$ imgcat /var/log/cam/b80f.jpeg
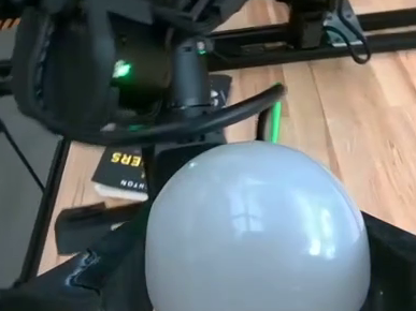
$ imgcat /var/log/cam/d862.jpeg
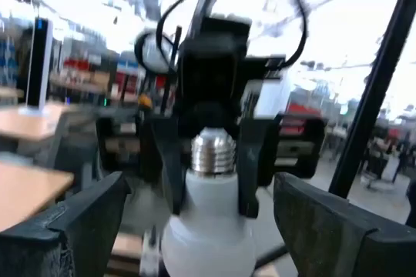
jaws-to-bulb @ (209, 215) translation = 0.8 cm right, then 2.8 cm down, then 1.5 cm forward
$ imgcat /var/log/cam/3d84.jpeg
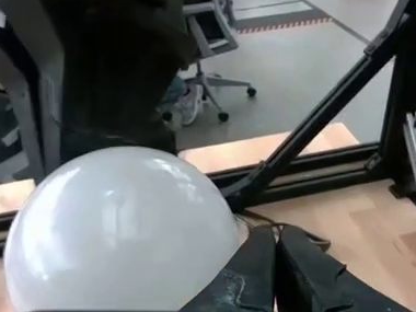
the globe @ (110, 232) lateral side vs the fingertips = left
